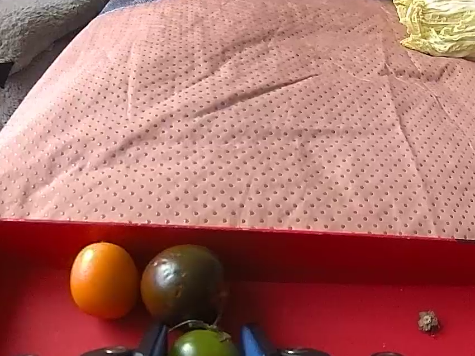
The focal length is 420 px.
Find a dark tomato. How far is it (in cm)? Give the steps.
Pixel: (183, 283)
Edge pixels: (140, 289), (224, 282)
Span in the image = √((224 - 140)² + (289 - 282)²) = 84 px
True span ≈ 3.4 cm
Depth = focal length · true span / span in the image = 420 · 3.4 / 84 = 17.0 cm
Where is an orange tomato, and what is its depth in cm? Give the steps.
Pixel: (103, 279)
Edge pixels: (105, 242), (105, 319)
Span in the image = 319 - 242 = 77 px
True span ≈ 3.3 cm
Depth = focal length · true span / span in the image = 420 · 3.3 / 77 = 18.0 cm
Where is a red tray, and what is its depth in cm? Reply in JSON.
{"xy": [363, 245], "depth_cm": 17.6}
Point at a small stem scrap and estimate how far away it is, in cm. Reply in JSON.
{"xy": [428, 322], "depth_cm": 17.3}
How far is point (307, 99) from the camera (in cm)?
28.6
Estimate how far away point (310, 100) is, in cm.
28.7
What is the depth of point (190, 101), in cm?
27.7
